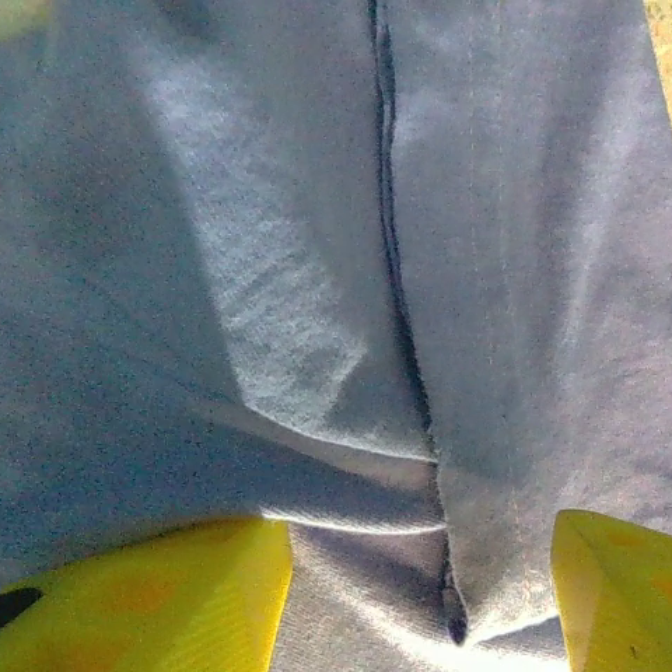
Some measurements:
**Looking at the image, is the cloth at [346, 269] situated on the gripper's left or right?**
Left for the cloth at [346, 269].

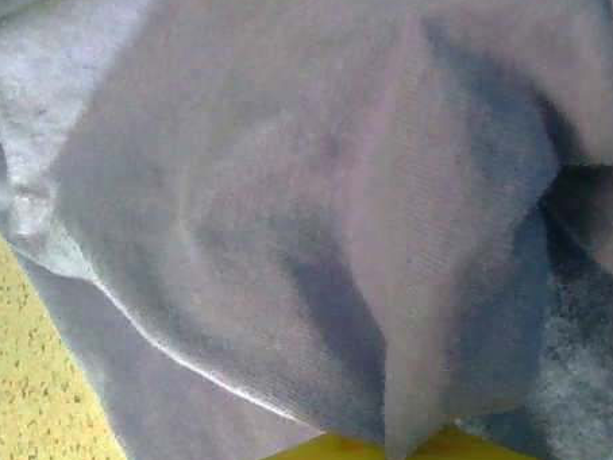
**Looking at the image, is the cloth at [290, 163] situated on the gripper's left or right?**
Left for the cloth at [290, 163].

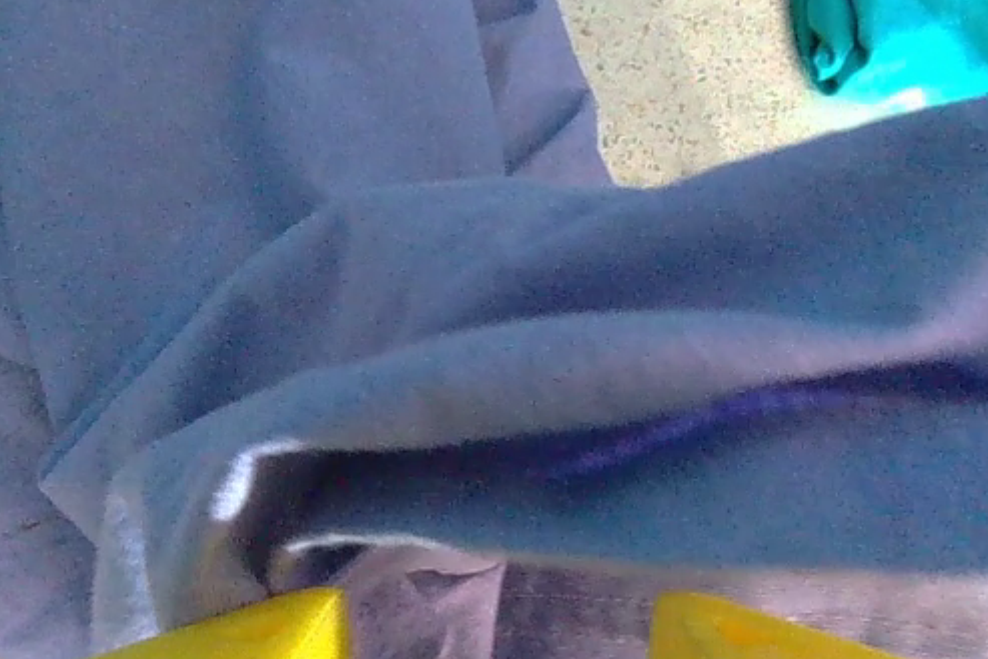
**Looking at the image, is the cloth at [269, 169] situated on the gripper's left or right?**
Left for the cloth at [269, 169].

